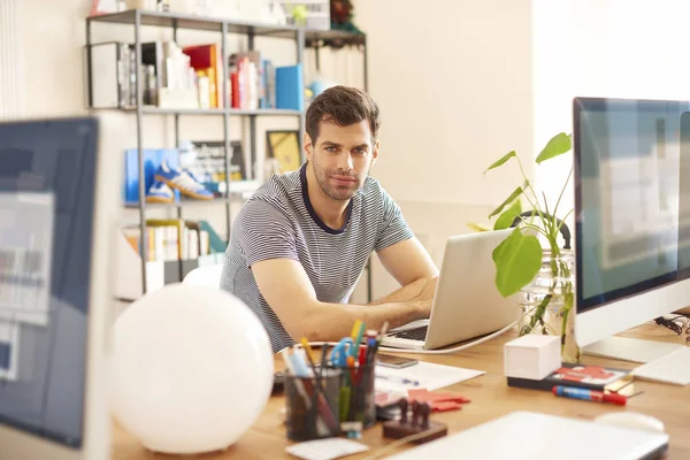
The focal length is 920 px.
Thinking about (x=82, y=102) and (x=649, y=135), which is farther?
(x=82, y=102)

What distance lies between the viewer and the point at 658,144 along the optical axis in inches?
72.2

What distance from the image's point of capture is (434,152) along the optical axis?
476 cm

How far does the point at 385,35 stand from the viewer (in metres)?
4.94

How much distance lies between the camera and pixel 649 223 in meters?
1.78

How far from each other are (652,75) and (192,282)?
2.50 meters

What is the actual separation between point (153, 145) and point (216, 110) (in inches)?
13.6

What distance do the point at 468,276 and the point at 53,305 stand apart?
1.17 m

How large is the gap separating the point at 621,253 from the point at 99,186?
1109 mm

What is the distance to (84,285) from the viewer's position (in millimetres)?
846

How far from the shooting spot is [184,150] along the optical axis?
440 cm

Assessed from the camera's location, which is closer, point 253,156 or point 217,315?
point 217,315

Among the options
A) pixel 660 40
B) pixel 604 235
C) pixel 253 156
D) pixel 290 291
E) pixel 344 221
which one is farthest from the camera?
pixel 253 156

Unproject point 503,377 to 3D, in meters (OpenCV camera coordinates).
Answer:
(0.28, 0.26, 1.66)

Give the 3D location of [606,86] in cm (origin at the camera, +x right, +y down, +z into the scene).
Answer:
(117, -64, 412)

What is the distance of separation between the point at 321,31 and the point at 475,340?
3124mm

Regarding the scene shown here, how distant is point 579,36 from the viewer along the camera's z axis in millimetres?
4211

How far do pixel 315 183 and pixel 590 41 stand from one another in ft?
6.95

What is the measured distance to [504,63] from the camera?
174 inches

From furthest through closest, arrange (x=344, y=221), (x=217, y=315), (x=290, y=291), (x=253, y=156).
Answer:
(x=253, y=156) > (x=344, y=221) > (x=290, y=291) > (x=217, y=315)

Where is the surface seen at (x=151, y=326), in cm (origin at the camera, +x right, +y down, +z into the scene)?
(-24, 12, 115)

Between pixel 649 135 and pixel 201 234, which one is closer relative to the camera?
pixel 649 135

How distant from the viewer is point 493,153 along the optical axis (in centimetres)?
449
